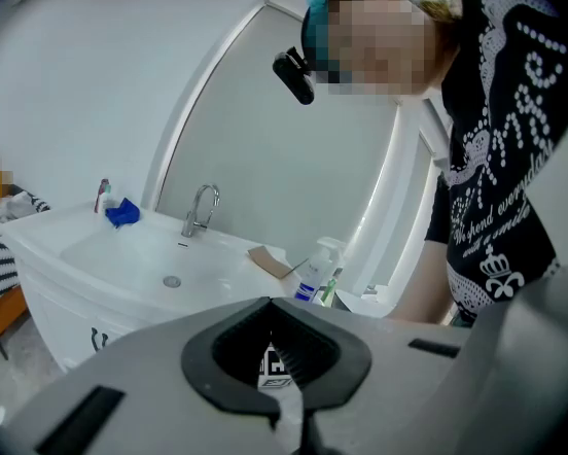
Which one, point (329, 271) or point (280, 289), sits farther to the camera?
point (280, 289)

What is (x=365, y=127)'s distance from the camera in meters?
1.11

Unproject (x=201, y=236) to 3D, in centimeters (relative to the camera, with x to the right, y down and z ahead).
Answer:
(-38.4, 4.3, 66.2)

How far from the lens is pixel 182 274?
42.0 centimetres

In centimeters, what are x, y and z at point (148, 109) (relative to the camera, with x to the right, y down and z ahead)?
(-60.7, -54.1, 44.5)

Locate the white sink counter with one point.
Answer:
(97, 240)

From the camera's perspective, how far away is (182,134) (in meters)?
0.67

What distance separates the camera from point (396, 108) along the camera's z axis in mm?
1208

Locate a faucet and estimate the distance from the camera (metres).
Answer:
(202, 209), 0.826 metres

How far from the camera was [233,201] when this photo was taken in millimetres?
886

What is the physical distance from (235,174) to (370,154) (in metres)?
1.16

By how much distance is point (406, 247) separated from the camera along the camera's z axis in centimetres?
185.5

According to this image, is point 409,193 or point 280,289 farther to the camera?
point 409,193

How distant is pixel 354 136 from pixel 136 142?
4.679 feet

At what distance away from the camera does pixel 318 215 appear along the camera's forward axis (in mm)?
1156

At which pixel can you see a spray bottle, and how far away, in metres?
(314, 272), 0.456 metres

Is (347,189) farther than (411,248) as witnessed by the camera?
No

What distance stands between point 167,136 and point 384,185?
5.461ft

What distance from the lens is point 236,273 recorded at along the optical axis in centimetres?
55.4

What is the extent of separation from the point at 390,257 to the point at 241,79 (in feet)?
7.52
